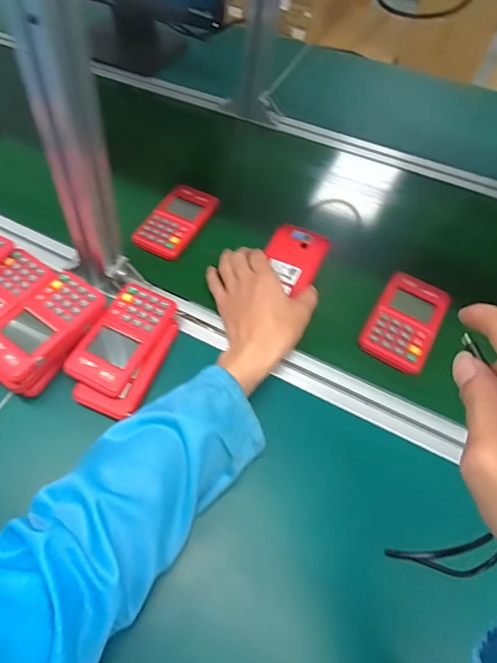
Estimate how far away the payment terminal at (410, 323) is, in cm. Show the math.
Opposite edges: (423, 281), (385, 364)
Actual size ~ 10.7 cm
Size in pixels = sqrt((423 - 385)**2 + (364 - 281)**2) = 91 px
Focal length ~ 430 px
Distance from the camera = focal length * actual size / size in pixels = 430 * 10.7 / 91 = 50.6 cm
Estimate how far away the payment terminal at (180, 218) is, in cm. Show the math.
Opposite edges: (200, 190), (150, 253)
Actual size ~ 11.3 cm
Size in pixels = sqrt((200 - 150)**2 + (253 - 190)**2) = 80 px
Distance from the camera = focal length * actual size / size in pixels = 430 * 11.3 / 80 = 60.7 cm
